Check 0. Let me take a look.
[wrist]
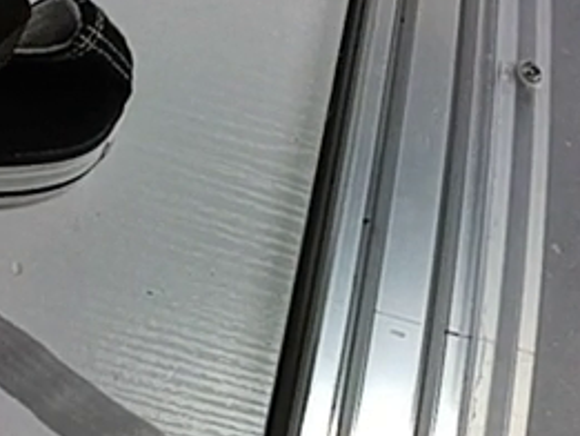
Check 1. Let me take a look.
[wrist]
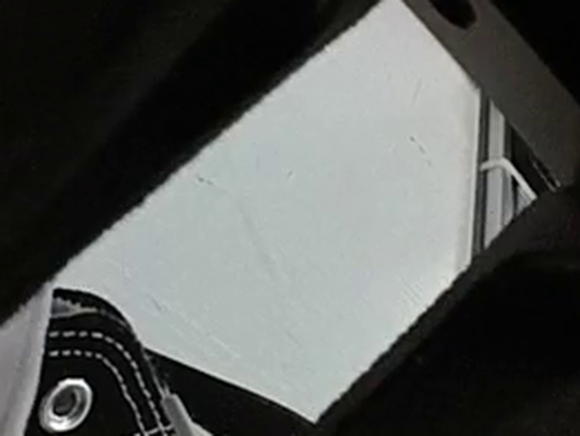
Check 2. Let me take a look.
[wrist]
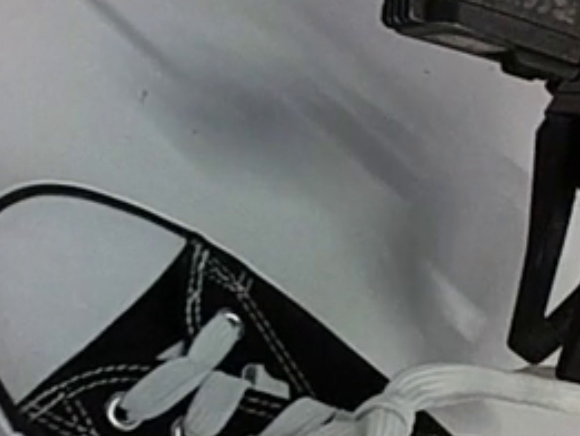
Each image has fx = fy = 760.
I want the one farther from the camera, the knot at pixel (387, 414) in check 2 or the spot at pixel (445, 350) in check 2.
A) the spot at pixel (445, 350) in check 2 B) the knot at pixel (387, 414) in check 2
A
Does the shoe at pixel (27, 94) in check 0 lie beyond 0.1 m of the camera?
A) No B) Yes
B
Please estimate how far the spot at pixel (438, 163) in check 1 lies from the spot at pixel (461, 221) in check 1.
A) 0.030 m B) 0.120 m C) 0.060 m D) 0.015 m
A
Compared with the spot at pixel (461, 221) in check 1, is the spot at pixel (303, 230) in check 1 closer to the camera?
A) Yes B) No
A
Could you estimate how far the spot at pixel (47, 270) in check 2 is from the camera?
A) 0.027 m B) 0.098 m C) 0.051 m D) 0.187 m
D
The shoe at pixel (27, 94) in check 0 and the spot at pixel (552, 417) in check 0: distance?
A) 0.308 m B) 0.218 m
B
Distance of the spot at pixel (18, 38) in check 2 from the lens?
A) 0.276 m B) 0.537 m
A
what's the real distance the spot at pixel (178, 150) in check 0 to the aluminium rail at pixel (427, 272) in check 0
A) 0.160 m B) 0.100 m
B
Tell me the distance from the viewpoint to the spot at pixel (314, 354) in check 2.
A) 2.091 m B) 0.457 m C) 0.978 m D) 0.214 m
D
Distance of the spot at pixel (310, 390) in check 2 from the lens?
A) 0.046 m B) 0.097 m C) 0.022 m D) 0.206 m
D
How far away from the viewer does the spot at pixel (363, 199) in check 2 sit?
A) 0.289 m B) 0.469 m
A
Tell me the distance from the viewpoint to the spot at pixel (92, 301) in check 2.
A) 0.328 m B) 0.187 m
B
